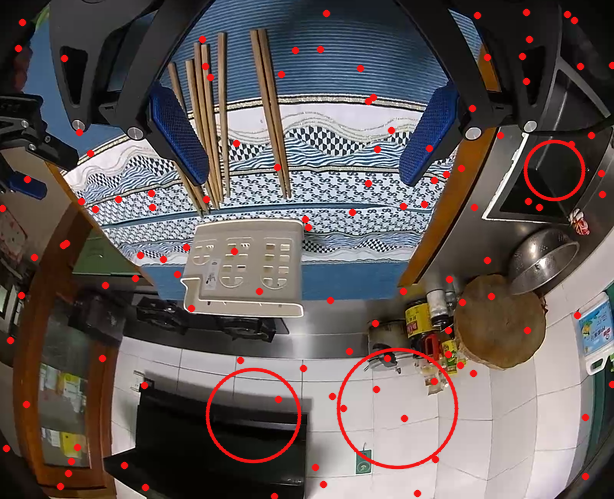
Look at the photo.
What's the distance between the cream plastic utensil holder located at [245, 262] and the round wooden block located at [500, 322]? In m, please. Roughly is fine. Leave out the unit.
0.69
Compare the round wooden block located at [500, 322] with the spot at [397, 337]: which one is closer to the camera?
round wooden block located at [500, 322]
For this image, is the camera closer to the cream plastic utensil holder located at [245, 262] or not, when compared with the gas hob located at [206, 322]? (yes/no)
Yes.
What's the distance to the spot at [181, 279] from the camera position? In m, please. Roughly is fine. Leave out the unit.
0.33
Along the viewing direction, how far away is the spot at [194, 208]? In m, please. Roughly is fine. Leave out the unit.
0.36
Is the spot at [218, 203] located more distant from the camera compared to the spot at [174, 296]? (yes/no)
No.
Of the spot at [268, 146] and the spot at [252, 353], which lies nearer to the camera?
spot at [268, 146]
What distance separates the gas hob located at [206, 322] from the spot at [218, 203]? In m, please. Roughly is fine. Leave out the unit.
0.80
